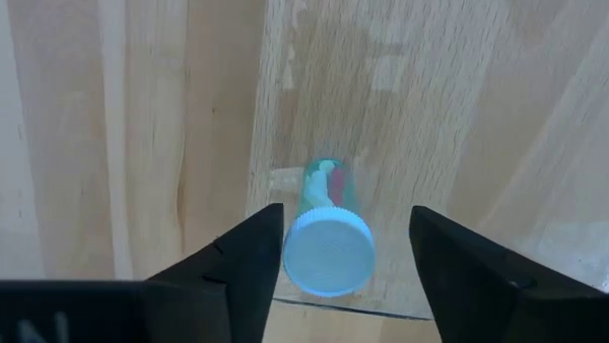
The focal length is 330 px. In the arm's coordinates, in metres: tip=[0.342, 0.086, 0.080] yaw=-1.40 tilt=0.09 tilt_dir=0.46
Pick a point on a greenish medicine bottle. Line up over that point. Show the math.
Greenish medicine bottle: at (329, 244)
Spot straight below the gripper: (349, 220)
Gap right in the image ≈ -0.007 m
Gap up in the image ≈ 0.001 m
Image right, in the arm's axes = (cos(yaw), sin(yaw)) = (cos(-1.40), sin(-1.40)) = (0.170, -0.985)
Image up, in the arm's axes = (-sin(yaw), cos(yaw)) = (0.985, 0.170)
Move = gap right × image right + gap up × image up = -0.007 × (0.170, -0.985) + 0.001 × (0.985, 0.170) = (0.000, 0.007) m
Target = tip + move = (0.342, 0.086) + (0.000, 0.007) = (0.342, 0.093) m
Length of the move = √(0.000² + 0.007²) = 0.007 m
Lined up already (within 0.02 m)? 0.007 < 0.02, so yes
